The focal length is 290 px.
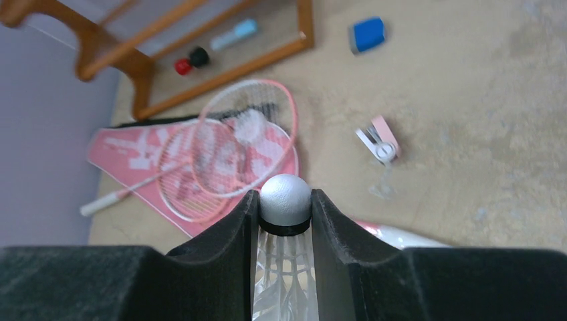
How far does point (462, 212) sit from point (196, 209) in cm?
42.4

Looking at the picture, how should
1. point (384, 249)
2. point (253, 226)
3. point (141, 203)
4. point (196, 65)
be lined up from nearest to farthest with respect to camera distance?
1. point (384, 249)
2. point (253, 226)
3. point (196, 65)
4. point (141, 203)

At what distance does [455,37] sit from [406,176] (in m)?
0.198

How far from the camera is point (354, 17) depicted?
0.480 metres

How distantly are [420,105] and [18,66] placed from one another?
914 mm

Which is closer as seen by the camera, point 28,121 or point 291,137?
point 291,137

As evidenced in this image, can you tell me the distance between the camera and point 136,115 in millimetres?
711

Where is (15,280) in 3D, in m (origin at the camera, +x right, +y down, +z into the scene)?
(-0.030, 0.013, 0.032)

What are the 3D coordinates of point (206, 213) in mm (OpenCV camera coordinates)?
(-147, 86, 519)

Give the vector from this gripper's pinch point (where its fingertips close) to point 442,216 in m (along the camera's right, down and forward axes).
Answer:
(0.182, 0.044, 0.189)

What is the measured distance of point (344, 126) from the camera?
0.437 m

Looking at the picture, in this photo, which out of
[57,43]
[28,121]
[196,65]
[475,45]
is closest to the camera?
[475,45]

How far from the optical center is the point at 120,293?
0.102 feet

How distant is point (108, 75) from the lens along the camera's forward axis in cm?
89.4

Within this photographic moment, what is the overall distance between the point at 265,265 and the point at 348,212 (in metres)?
0.276

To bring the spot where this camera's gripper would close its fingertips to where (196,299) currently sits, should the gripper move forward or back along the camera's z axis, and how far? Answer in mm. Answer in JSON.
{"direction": "back", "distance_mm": 99}

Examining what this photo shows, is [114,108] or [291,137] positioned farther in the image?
[114,108]

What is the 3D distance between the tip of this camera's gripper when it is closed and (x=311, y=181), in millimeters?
295

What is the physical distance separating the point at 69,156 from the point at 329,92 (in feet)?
2.385

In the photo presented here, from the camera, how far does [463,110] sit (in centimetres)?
35.6

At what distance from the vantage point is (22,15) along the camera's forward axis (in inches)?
20.58

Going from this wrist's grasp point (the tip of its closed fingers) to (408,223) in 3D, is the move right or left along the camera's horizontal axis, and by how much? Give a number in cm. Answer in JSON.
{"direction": "right", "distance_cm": 14.8}

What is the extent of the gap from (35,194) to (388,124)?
2.688 feet

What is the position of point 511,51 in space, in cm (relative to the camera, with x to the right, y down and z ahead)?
(26.8, -13.7, 34.5)

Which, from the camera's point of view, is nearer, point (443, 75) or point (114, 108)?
point (443, 75)

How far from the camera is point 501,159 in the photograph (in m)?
0.322

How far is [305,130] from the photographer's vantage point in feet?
1.552
